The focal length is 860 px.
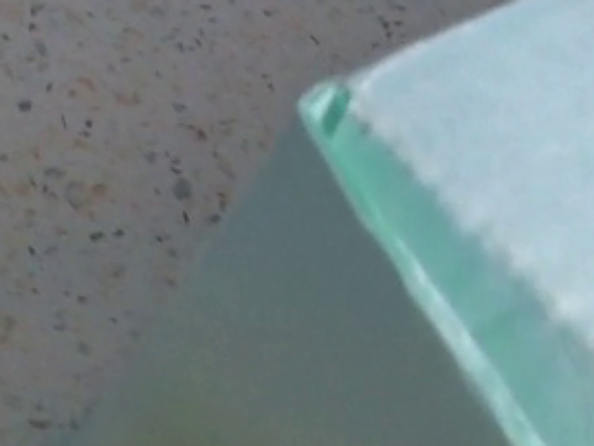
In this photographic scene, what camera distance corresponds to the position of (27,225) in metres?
0.175

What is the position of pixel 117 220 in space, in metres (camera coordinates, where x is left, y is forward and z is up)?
(0.039, 0.183, 0.001)

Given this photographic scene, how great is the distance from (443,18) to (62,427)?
14.5cm

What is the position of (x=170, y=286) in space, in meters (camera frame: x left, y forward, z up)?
(0.027, 0.182, -0.014)

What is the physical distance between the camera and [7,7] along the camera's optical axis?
19.0cm

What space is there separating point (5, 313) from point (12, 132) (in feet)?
0.130

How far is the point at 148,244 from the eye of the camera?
0.183m

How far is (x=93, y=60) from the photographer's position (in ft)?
0.634

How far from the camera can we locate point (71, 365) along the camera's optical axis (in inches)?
6.66

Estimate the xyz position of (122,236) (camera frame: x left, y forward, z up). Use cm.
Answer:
(3.8, 18.2, -0.3)

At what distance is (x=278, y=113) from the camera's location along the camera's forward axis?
0.675 feet

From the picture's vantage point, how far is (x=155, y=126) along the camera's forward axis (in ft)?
0.634

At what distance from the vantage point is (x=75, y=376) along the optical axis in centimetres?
16.9

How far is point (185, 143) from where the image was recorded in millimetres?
194
